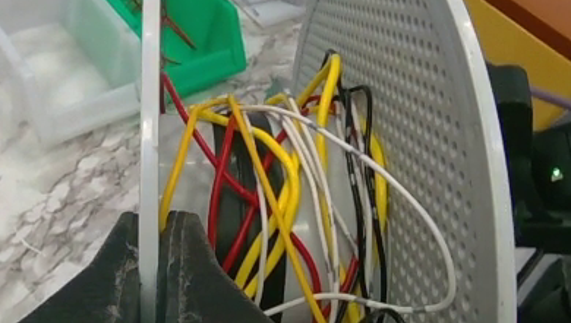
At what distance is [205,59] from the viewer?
64.5cm

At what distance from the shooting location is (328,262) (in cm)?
16.2

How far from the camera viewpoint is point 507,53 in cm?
61.5

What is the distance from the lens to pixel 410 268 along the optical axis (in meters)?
0.149

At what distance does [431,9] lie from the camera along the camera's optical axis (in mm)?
146

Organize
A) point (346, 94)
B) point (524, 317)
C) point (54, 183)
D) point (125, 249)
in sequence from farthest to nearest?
point (524, 317) > point (54, 183) > point (346, 94) > point (125, 249)

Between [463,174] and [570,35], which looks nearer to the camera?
[463,174]

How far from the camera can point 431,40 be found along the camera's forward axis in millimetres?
145

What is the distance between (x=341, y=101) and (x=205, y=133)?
4.0cm

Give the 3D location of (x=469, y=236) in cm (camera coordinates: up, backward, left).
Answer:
(-1.4, -12.8, -3.4)

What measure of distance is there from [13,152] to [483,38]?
1.483ft

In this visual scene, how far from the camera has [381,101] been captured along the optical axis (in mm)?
169

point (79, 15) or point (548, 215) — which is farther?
point (79, 15)

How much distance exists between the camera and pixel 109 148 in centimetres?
59.5

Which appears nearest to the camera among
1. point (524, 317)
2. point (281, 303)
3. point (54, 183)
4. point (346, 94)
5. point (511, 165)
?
point (281, 303)

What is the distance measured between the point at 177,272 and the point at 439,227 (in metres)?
0.061

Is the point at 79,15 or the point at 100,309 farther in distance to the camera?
the point at 79,15

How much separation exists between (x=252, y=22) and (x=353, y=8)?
60.5 centimetres

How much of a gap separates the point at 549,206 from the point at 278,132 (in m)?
0.313

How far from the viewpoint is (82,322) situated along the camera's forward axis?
3.18 inches

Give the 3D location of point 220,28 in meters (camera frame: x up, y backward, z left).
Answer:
(0.144, -0.678, 0.072)

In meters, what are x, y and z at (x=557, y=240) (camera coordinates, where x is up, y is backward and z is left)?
(-0.051, -0.438, -0.172)
